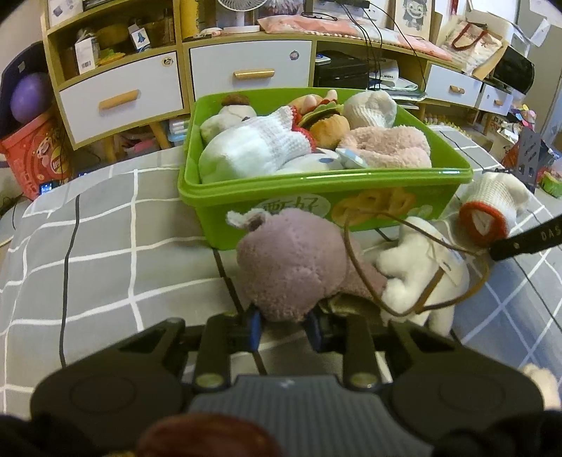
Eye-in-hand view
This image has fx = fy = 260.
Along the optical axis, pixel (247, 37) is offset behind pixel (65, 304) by 0.42 m.
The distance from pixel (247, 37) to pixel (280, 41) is 0.10 m.
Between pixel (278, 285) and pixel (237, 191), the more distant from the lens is pixel (237, 191).
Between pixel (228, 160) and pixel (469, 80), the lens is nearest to pixel (228, 160).
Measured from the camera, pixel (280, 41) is 0.60 m away.
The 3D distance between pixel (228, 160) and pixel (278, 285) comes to 0.11 m.
